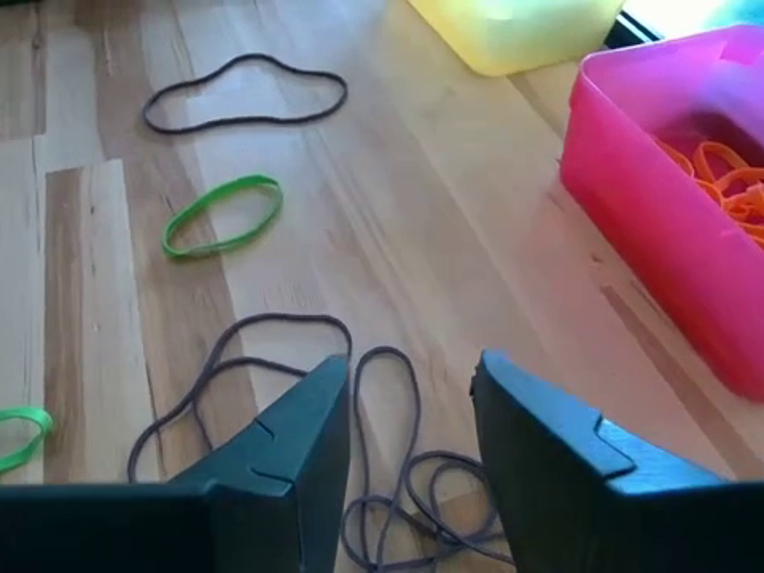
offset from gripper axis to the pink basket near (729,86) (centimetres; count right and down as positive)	+20.3, -6.0
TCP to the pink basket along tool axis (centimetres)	23.2
